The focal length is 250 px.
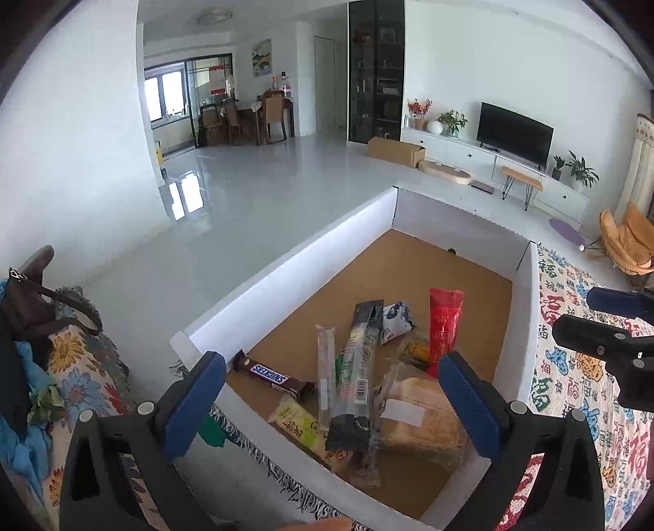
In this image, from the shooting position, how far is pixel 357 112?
2739mm

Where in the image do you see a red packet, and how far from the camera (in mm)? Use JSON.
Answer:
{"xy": [444, 323], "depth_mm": 252}

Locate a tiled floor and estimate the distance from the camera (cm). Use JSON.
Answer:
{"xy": [266, 196], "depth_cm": 195.8}

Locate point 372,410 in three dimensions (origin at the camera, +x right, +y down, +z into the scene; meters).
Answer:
(0.039, 0.123, 0.215)

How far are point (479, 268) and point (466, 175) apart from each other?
2.414 m

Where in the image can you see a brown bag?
(37, 311)

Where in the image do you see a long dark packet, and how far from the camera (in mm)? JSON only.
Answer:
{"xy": [360, 368], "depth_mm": 250}

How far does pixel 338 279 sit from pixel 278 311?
11.9cm

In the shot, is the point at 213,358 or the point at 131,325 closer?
the point at 213,358

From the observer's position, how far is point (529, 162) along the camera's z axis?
1.830 meters

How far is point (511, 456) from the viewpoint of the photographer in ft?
0.129

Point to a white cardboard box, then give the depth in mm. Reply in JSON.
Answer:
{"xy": [311, 262], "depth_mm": 316}

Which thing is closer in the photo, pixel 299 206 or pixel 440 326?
pixel 440 326

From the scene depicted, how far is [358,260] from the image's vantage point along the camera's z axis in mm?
427

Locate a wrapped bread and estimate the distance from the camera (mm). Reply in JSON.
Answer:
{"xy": [421, 413], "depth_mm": 190}

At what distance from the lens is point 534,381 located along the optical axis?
0.802 ft

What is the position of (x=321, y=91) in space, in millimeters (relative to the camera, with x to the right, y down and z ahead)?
(-159, -3087, 3240)

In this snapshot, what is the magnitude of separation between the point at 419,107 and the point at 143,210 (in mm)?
2934

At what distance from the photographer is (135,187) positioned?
45.41 inches

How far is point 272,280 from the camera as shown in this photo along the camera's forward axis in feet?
0.884

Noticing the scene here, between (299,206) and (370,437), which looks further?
(299,206)

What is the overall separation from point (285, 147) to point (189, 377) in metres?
3.714

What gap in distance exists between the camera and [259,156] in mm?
2897
